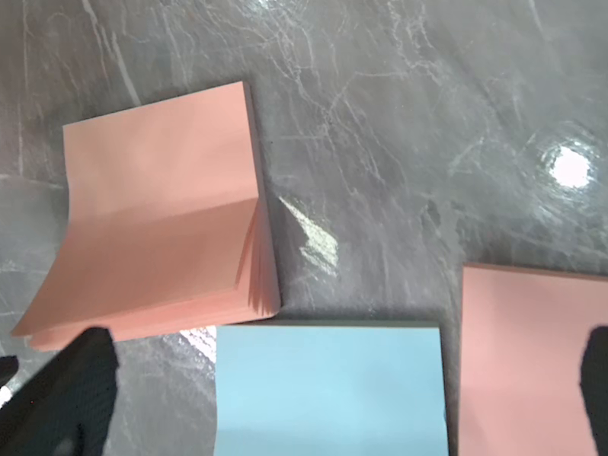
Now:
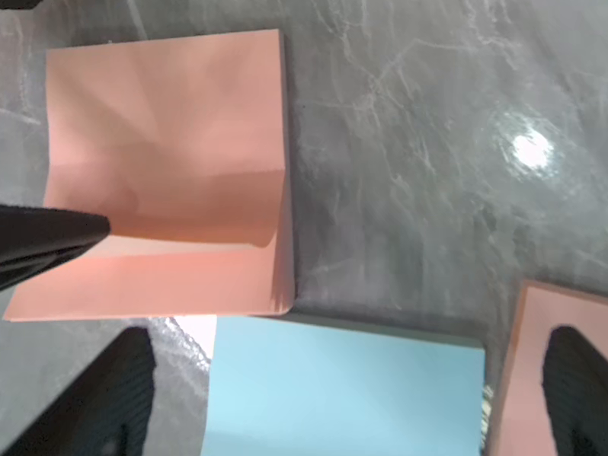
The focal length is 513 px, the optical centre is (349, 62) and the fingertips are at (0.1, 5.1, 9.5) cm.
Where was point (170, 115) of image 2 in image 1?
[161, 165]
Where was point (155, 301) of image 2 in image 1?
[160, 321]
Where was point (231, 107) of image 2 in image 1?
[209, 151]
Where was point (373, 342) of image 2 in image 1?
[347, 334]
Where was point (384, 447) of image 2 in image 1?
[364, 426]
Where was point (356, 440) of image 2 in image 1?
[341, 423]
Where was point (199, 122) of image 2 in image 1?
[184, 167]
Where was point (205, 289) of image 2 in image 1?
[198, 304]
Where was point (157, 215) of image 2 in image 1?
[156, 249]
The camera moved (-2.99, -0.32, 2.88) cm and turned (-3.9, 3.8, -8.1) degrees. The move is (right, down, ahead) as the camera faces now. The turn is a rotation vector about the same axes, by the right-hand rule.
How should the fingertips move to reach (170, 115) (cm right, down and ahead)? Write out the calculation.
Same point in image 1: (161, 165)
Lens distortion: small
Without the rotation = (161, 165) rotated by (3.9, -3.8, 8.1) degrees = (113, 101)
Shift in x = 113 - 170 = -57 px
Pixels from centre = 113 - 349 = -236 px
Depth = (focal length * move right - pixels from centre * move ahead) / shift = (513 * (-2.99) - (-236) * 2.88) / (-57) = (-1533.87 - (-679.68)) / (-57) = -854.19 / (-57) = 15.0 cm
Right of the camera = (x - centre x) * depth / focal length = (170 - 349) * 15.0 / 513 = -5.2 cm
Down from the camera = (y - centre y) * depth / focal length = (115 - 62) * 15.0 / 513 = 1.5 cm
From the fingertips = (right, down, depth) - fingertips = (-5.2, 1.5, 15.0) - (0.1, 5.1, 9.5) = (-5.3, -3.6, 5.5) cm
Would closing now pinch that exact spot? no
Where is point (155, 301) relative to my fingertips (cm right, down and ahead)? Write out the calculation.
Same point in image 1: (160, 321)
Lens distortion: small
Without the rotation = (160, 321) rotated by (3.9, -3.8, 8.1) degrees = (94, 254)
Shift in x = 94 - 155 = -61 px
Pixels from centre = 94 - 349 = -255 px
Depth = (focal length * move right - pixels from centre * move ahead) / shift = (513 * (-2.99) - (-255) * 2.88) / (-61) = (-1533.87 - (-734.4)) / (-61) = -799.47 / (-61) = 13.1 cm
Right of the camera: about -4.9 cm
Down from the camera: about 5.7 cm
From the fingertips = (right, down, depth) - fingertips = (-4.9, 5.7, 13.1) - (0.1, 5.1, 9.5) = (-5.0, 0.6, 3.6) cm
Would closing now pinch that exact spot? no
